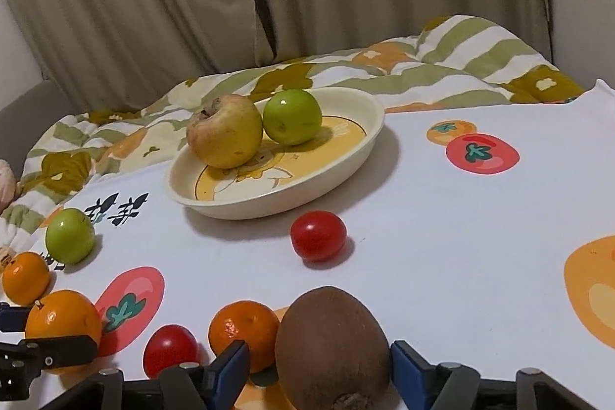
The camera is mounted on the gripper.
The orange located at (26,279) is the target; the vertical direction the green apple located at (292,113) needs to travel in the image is down.
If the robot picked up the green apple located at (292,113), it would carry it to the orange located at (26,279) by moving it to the left in the frame.
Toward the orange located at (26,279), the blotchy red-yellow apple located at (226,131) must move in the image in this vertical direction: down.
